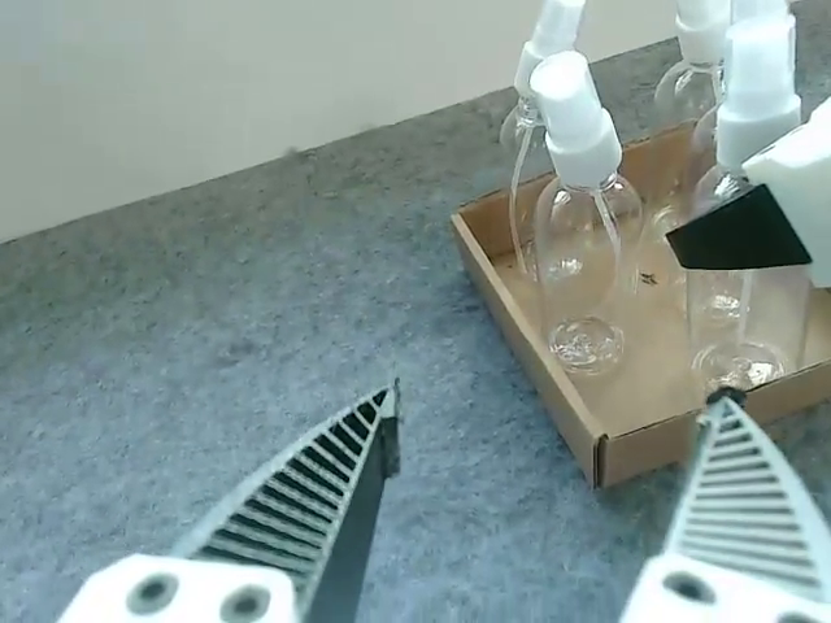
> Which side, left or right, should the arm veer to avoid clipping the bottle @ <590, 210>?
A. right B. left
B. left
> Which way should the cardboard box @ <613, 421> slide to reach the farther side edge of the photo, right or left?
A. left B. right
A. left
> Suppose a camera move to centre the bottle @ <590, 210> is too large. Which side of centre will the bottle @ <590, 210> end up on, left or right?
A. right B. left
B. left
